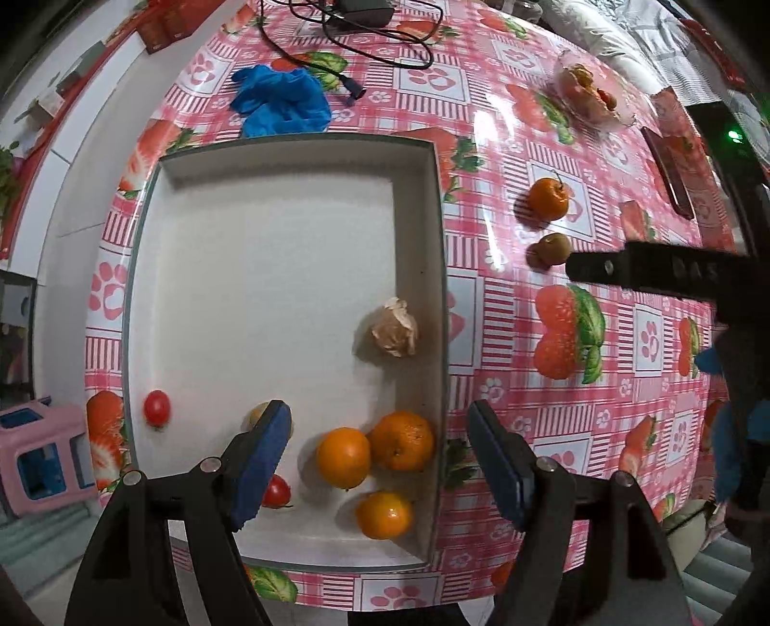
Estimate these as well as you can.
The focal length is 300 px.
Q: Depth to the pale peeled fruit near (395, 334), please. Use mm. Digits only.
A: 166
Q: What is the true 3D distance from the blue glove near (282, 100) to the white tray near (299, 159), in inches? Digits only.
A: 3
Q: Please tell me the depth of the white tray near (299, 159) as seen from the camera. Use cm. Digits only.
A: 18
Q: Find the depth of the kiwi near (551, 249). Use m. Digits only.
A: 0.19
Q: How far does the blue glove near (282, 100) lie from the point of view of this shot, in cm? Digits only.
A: 18
